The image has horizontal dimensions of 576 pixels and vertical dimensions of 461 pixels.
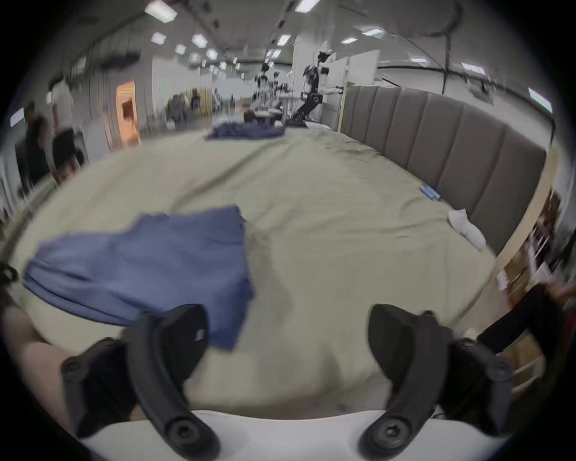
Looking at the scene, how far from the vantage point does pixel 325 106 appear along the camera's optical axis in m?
3.24

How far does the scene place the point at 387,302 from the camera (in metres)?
0.16

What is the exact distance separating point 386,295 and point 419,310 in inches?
2.02

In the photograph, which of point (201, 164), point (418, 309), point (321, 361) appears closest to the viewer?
point (321, 361)

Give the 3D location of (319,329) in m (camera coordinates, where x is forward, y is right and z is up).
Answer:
(0.148, 0.031, -0.097)

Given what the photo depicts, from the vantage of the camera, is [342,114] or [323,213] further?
[342,114]

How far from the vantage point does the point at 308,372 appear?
11.6 centimetres

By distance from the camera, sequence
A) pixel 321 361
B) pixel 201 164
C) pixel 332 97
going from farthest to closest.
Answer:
1. pixel 332 97
2. pixel 201 164
3. pixel 321 361

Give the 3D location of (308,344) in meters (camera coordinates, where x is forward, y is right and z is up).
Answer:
(0.137, 0.019, -0.107)

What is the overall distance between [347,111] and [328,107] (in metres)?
3.09

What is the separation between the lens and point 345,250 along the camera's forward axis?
225mm

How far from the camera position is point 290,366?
12.1 cm

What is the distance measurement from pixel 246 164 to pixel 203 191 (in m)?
0.17

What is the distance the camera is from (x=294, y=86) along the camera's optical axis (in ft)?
14.57

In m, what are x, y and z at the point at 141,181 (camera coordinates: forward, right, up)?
(0.404, -0.474, 0.159)

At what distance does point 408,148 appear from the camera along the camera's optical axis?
518mm

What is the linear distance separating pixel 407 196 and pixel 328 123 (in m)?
3.86

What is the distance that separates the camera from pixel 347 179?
399mm

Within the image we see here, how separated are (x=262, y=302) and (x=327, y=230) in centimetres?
14.4

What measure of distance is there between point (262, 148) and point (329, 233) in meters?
0.48

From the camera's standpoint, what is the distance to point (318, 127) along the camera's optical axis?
7.321ft

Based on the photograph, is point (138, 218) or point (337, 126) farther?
point (337, 126)

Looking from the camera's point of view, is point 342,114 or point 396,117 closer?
point 396,117
